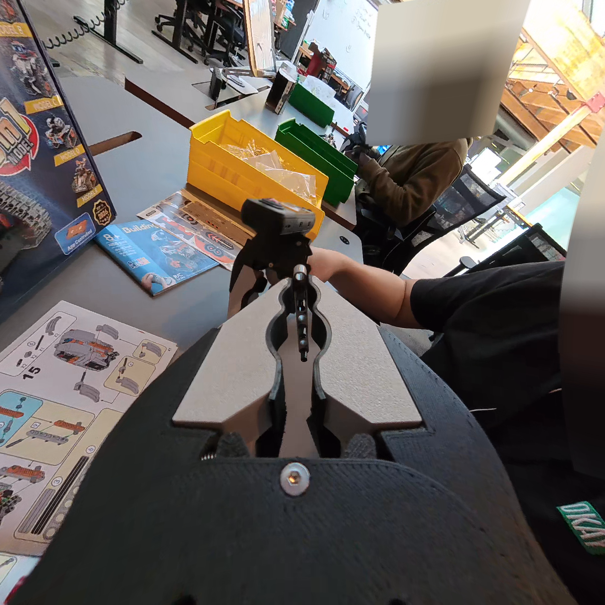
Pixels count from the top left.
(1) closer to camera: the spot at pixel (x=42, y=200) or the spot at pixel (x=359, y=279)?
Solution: The spot at pixel (x=42, y=200), by the look of it.
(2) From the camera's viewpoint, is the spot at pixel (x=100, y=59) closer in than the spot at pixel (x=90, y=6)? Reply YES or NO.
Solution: YES
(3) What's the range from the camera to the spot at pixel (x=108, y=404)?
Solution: It's 24.0 centimeters away.
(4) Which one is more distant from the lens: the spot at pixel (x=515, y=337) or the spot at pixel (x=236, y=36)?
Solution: I'd go with the spot at pixel (x=236, y=36).
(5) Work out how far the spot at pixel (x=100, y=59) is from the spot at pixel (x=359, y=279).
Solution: Just about 310.0 centimeters.
